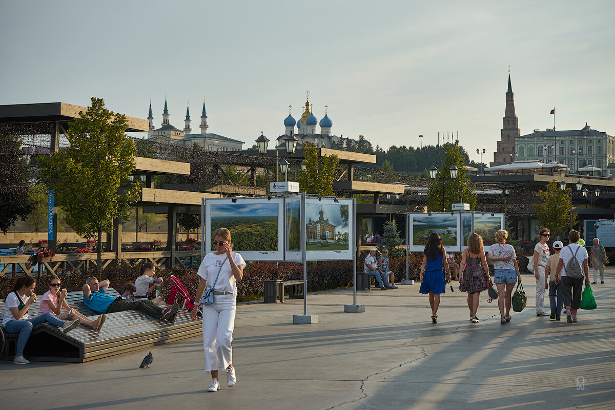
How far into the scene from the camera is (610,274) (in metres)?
30.3

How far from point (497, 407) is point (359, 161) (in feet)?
118

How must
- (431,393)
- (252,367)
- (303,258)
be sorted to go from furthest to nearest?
1. (303,258)
2. (252,367)
3. (431,393)

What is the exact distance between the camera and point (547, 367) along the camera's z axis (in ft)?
27.7

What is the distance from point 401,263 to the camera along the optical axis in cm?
2564

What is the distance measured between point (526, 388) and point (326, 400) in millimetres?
2308

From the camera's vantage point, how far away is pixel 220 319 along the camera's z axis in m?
7.52

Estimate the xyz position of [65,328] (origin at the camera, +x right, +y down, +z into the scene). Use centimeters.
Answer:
(-341, 174, 912)

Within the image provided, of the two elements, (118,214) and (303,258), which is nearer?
(303,258)

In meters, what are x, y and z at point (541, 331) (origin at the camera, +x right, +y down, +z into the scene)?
(4.28, 2.30, 11.81)

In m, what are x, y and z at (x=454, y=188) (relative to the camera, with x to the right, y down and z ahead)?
(8.43, -0.93, 37.16)

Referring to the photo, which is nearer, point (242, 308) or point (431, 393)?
point (431, 393)

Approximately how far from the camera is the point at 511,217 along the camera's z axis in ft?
196

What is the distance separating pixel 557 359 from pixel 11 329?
7.62 m

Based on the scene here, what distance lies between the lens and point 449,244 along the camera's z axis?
24.1 meters

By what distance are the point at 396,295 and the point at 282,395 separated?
12605mm

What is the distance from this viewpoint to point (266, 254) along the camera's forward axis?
47.4 feet

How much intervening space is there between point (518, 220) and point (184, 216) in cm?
3732

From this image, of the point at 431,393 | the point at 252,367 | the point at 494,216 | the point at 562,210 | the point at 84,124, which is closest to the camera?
the point at 431,393

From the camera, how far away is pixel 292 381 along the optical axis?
7.78 m

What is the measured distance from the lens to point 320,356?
9414mm

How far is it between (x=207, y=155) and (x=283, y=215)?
3160 centimetres

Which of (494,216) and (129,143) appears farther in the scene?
(494,216)
